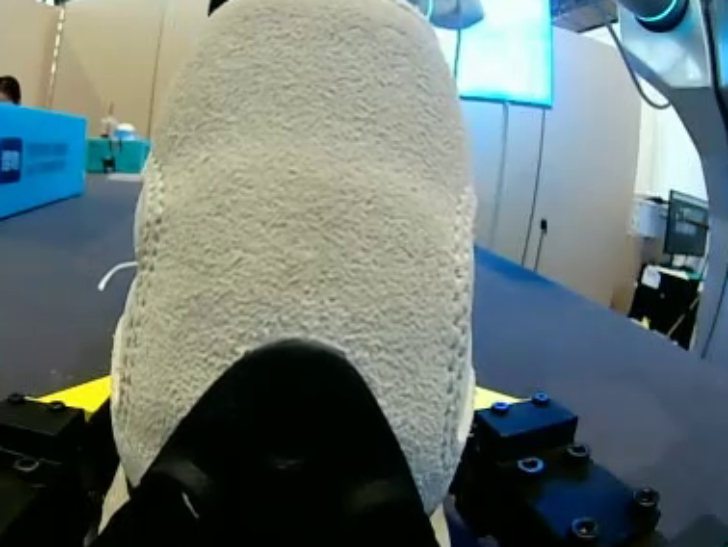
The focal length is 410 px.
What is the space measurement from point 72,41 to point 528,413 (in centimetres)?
298.3

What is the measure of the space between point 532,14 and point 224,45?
176.0 centimetres

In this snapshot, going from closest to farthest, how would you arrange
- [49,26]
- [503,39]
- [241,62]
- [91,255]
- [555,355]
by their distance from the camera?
1. [241,62]
2. [555,355]
3. [91,255]
4. [503,39]
5. [49,26]

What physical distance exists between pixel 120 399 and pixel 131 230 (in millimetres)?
410

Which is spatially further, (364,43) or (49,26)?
(49,26)

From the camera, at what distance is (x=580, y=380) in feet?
0.693

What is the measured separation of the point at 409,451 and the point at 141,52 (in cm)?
264.1

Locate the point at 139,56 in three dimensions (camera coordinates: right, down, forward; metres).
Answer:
(-1.312, -1.299, 1.921)

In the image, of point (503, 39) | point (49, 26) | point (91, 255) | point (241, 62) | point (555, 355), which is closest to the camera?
point (241, 62)

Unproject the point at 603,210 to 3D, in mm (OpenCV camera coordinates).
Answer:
(1665, -359, 2424)

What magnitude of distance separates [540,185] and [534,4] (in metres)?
1.212

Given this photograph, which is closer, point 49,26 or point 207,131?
point 207,131

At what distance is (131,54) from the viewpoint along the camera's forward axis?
6.270 ft

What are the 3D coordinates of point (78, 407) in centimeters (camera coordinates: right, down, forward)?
(-5.6, 3.0, 6.5)

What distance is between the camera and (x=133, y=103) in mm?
1996

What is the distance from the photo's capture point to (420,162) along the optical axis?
0.062 m

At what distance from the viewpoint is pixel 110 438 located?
74mm

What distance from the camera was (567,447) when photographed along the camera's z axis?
0.072 metres

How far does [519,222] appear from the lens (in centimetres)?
237.1

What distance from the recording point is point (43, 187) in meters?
0.431

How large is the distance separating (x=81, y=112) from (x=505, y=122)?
244.1cm

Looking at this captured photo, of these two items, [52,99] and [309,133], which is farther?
[52,99]

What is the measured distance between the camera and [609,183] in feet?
7.807
